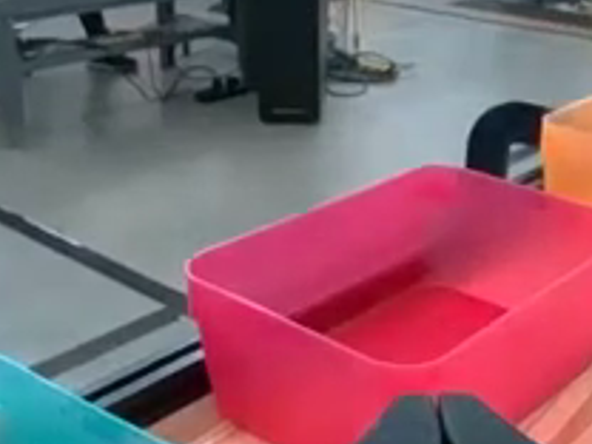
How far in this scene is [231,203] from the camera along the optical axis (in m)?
3.079

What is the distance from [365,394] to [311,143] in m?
3.334

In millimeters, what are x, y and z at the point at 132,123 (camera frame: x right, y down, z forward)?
(-664, -400, 3895)

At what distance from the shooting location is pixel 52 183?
3248mm

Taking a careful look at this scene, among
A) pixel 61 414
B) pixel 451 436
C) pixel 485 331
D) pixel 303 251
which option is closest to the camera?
pixel 451 436

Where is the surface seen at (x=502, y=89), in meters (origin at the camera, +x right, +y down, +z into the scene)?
(0.952, -0.602, 4.204)

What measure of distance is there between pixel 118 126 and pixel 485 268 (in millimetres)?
3485

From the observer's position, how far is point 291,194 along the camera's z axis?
124.10 inches

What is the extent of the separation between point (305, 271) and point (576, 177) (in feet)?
0.698

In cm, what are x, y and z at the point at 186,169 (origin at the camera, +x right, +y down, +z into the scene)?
(-38.5, -18.5, 337.5)

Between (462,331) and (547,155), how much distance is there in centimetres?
16.5

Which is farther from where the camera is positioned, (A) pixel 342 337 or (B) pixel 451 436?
(A) pixel 342 337

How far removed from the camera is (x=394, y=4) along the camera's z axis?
596.3 cm

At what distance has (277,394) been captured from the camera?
358 mm

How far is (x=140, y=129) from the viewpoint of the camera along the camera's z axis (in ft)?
12.507

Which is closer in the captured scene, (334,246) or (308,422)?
(308,422)

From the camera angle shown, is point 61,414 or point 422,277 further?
point 422,277

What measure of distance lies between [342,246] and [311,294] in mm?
30

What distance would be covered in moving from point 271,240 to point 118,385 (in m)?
0.093

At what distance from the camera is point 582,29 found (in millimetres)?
5185

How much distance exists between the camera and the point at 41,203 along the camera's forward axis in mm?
3076

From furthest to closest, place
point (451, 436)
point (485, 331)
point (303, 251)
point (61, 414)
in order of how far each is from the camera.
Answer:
point (303, 251) > point (485, 331) > point (61, 414) > point (451, 436)

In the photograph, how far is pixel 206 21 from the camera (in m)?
4.780
